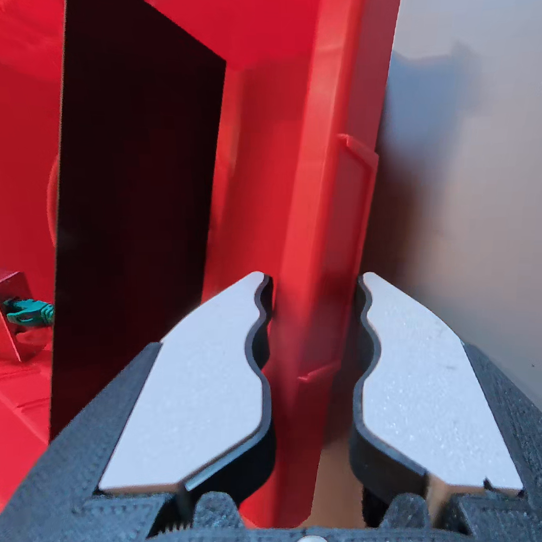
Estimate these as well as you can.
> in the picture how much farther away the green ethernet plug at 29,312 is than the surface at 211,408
163 millimetres.
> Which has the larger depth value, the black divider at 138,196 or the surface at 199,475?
The black divider at 138,196.
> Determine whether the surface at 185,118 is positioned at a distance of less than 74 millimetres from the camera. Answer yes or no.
No.
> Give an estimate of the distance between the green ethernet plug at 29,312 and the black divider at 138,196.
122 millimetres.
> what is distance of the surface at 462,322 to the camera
132 millimetres.
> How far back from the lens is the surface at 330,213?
113 millimetres.
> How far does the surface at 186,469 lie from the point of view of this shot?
64 millimetres.
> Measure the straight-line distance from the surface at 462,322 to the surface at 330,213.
68 millimetres.
